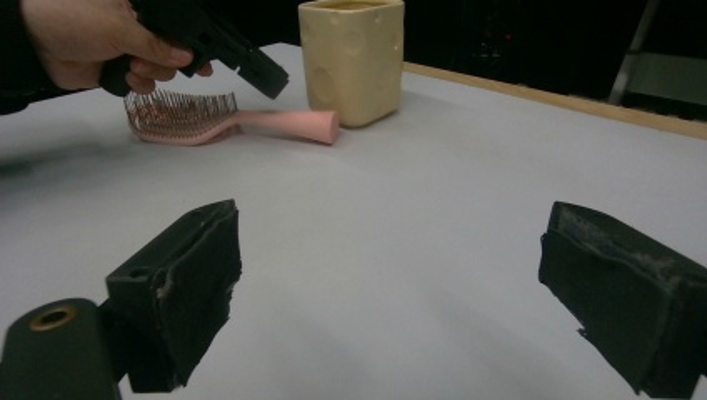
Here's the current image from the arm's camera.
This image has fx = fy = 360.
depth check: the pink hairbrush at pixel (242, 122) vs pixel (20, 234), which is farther the pink hairbrush at pixel (242, 122)
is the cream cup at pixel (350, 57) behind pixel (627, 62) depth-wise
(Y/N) N
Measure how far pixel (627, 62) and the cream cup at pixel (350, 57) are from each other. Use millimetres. 1517 mm
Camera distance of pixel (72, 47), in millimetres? 273 mm
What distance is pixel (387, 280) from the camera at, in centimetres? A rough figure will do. 21 cm
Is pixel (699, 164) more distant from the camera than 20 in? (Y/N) N
